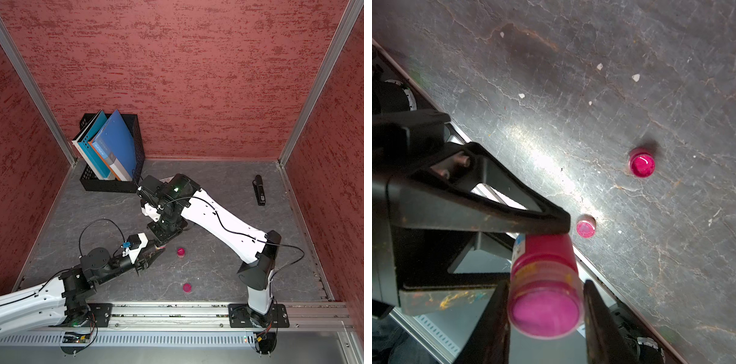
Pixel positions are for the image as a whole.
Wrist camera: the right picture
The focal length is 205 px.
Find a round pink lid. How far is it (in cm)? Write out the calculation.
Location: (545, 310)
Endpoints: (510, 313), (580, 313)
Apparent size = 580 - 510 = 70 px
Physical size ≈ 2.9 cm
Depth = focal length × physical size / apparent size = 205 × 2.9 / 70 = 8.5 cm
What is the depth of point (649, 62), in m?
0.254
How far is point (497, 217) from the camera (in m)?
0.093
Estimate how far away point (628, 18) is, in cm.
24.6
